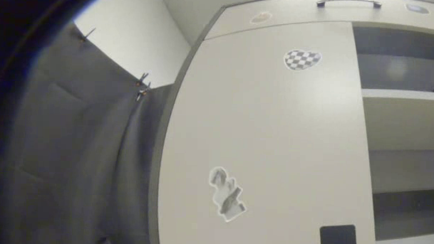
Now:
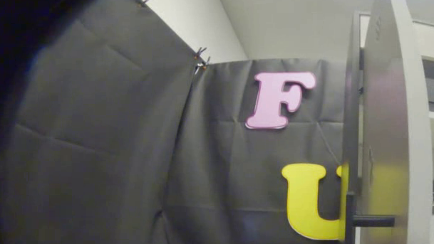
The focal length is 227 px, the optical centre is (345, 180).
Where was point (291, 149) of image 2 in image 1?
hidden
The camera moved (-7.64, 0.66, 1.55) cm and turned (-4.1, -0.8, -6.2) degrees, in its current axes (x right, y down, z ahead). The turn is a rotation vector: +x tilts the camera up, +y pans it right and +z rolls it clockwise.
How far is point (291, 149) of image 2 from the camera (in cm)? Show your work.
In image 1: hidden, so can't triangulate
Depth ~ 49.8 cm
